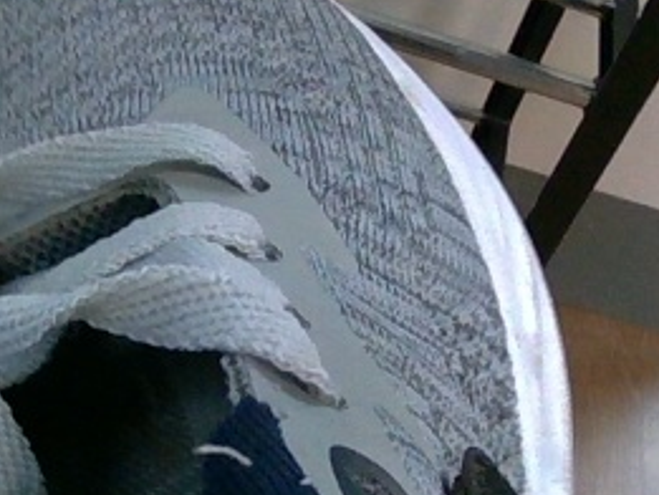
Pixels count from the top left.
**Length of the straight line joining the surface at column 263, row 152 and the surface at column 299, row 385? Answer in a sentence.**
From the surface at column 263, row 152 to the surface at column 299, row 385 it is 5.3 centimetres.

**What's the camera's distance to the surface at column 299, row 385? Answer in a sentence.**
The distance from the camera to the surface at column 299, row 385 is 8.4 centimetres.

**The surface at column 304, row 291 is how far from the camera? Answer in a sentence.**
From the lens, the surface at column 304, row 291 is about 10.3 centimetres away.

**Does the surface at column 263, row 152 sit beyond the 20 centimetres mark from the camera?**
no

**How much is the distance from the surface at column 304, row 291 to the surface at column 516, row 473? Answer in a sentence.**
The real-world distance between the surface at column 304, row 291 and the surface at column 516, row 473 is approximately 4.0 centimetres.

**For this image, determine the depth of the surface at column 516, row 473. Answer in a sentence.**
In this image, the depth of the surface at column 516, row 473 is roughly 12.3 centimetres.

